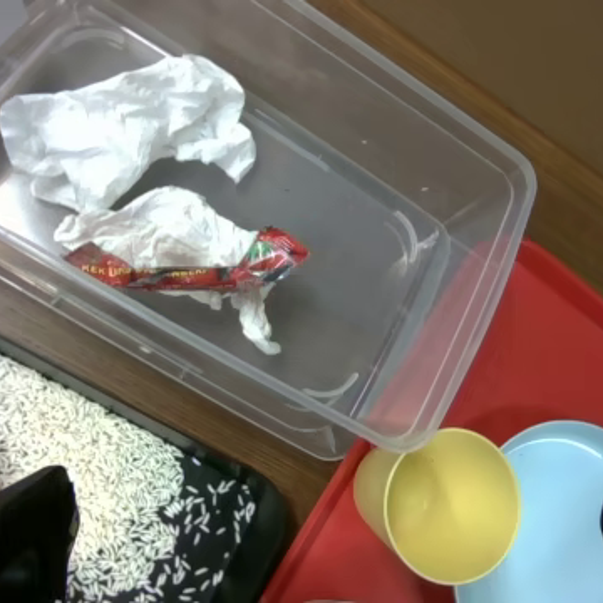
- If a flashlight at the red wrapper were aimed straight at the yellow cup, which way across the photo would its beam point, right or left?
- right
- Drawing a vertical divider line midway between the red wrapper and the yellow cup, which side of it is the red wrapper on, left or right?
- left
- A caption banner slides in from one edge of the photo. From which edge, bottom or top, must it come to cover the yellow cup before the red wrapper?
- bottom
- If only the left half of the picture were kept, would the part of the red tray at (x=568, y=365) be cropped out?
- yes
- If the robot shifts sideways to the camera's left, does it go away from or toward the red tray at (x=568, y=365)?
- away from
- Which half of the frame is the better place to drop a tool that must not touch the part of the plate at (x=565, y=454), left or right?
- left
